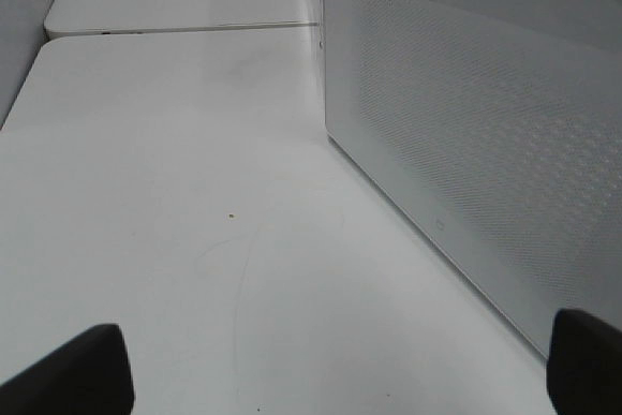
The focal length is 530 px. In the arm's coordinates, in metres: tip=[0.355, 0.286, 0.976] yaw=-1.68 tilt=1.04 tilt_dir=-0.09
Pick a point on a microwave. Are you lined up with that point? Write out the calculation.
Microwave: pixel (515, 161)
Where the gripper would land if it went straight down: below the picture
Error right in the picture ≈ 0.104 m
Error up in the picture ≈ 0.180 m
Picture right, in the arm's axes = (cos(yaw), sin(yaw)) = (cos(-1.68), sin(-1.68)) = (-0.109, -0.994)
Picture up, in the arm's axes = (-sin(yaw), cos(yaw)) = (0.994, -0.109)
Move = error right × picture right + error up × picture up = 0.104 × (-0.109, -0.994) + 0.180 × (0.994, -0.109) = (0.168, -0.123) m
Target = tip + move = (0.355, 0.286) + (0.168, -0.123) = (0.523, 0.163) m
Length of the move = √(0.168² + (-0.123)²) = 0.208 m
Lined up (within 0.02 m)? 0.208 ≥ 0.02, so no
